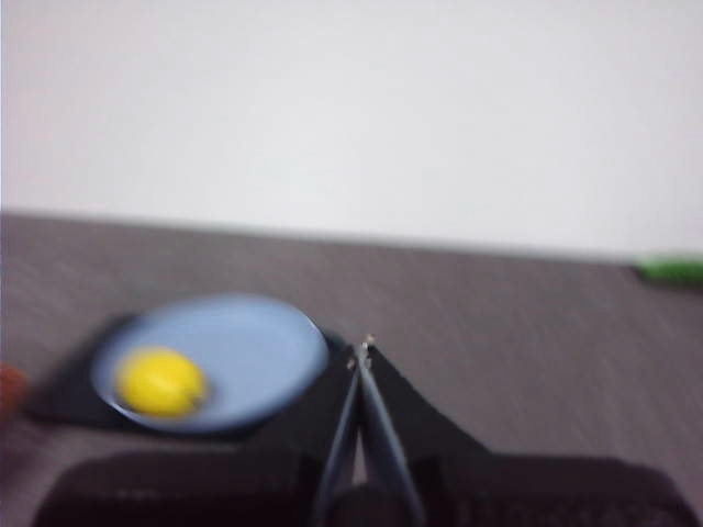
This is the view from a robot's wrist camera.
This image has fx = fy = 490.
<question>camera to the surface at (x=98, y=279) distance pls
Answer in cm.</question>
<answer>Close to 66.3 centimeters.</answer>
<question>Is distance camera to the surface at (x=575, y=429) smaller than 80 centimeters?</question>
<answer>Yes</answer>
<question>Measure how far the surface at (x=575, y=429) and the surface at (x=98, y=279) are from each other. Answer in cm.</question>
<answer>It's about 59.6 centimeters.</answer>
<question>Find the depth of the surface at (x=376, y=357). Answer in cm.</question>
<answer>I'd say 11.9 centimeters.</answer>
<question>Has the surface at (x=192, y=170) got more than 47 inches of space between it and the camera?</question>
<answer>No</answer>
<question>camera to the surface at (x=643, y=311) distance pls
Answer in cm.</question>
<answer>Roughly 62.0 centimeters from the viewpoint.</answer>
